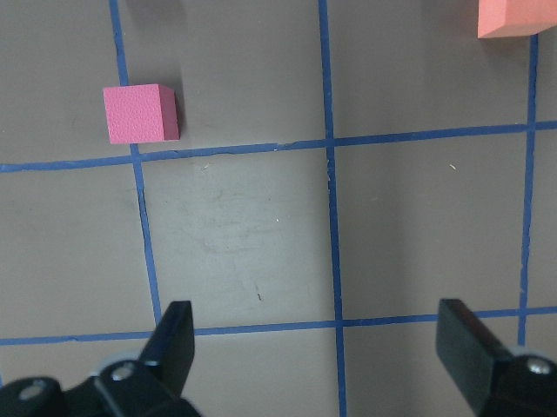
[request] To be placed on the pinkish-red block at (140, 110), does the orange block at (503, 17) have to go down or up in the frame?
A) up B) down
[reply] B
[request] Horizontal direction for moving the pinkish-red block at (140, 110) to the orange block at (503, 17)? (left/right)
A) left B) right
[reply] B
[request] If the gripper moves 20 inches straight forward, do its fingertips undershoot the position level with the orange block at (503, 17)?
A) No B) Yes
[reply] A
